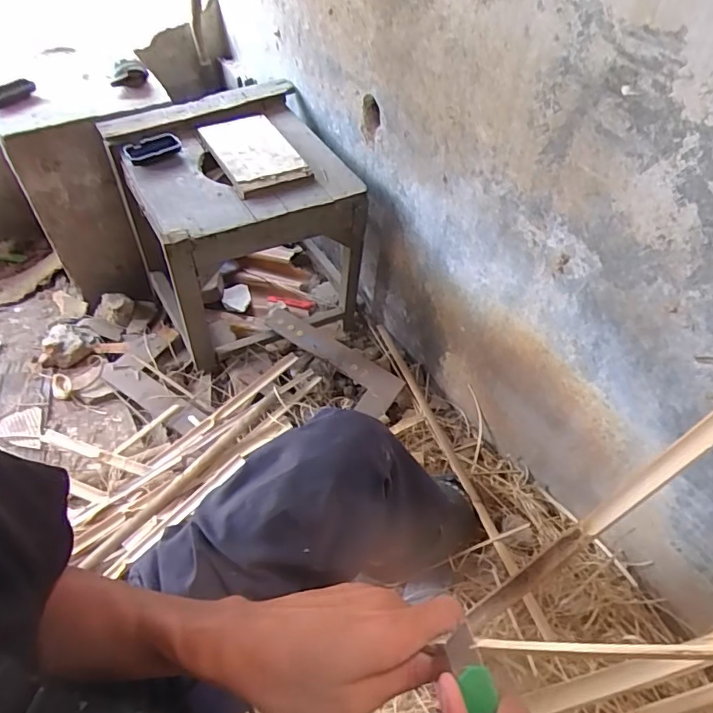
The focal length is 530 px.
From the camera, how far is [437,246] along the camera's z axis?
3.410 feet

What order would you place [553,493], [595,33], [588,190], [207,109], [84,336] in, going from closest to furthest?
[595,33] → [588,190] → [553,493] → [207,109] → [84,336]

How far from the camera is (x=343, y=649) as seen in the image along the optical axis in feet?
0.990

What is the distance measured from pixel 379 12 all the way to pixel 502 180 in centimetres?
37.8

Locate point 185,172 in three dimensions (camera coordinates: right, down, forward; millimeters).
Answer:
(-352, -379, 1088)

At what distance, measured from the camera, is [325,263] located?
1.465 meters

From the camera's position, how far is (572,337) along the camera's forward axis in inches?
33.02

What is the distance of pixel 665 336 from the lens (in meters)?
0.696

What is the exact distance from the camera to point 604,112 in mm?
644

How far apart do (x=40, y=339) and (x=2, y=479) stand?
3.504 feet

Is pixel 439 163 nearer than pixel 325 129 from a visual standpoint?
Yes

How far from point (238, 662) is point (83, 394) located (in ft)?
3.486

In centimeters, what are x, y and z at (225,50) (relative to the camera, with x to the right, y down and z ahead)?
(-36.5, -85.2, 146.9)

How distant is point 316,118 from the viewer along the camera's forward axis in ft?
4.093

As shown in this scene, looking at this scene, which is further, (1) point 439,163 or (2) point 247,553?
(1) point 439,163

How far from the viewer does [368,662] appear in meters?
0.299

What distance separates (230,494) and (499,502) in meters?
0.653

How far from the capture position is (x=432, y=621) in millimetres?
313

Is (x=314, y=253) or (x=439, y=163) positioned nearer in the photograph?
(x=439, y=163)

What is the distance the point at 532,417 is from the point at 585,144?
0.518m

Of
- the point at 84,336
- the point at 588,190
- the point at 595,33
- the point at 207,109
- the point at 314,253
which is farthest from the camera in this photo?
the point at 314,253

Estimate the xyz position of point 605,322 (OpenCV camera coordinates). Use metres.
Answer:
(0.364, -0.050, 0.774)

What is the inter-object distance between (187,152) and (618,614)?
1227 mm
